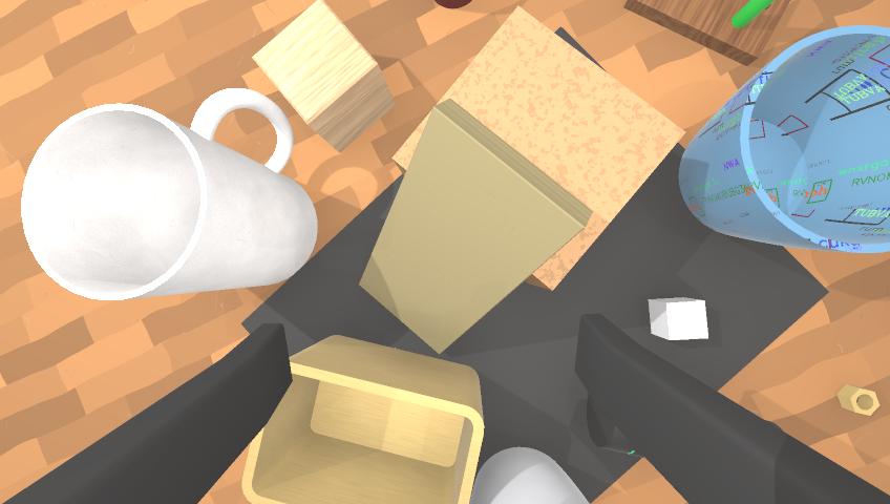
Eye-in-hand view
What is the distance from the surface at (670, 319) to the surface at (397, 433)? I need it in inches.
7.9
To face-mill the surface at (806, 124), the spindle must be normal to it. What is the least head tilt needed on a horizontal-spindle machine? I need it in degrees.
13
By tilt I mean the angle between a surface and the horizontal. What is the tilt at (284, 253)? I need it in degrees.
90
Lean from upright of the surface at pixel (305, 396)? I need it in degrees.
0
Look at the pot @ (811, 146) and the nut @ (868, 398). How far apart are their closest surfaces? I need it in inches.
4.3
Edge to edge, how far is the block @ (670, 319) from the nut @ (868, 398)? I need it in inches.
4.2
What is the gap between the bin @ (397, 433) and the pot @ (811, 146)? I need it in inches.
7.0
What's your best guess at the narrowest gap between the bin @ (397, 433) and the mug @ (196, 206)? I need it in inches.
2.1
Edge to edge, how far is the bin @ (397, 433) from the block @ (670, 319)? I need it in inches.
4.9
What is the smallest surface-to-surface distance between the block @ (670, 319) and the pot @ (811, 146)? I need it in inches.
1.8
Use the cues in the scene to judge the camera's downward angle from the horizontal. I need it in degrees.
86
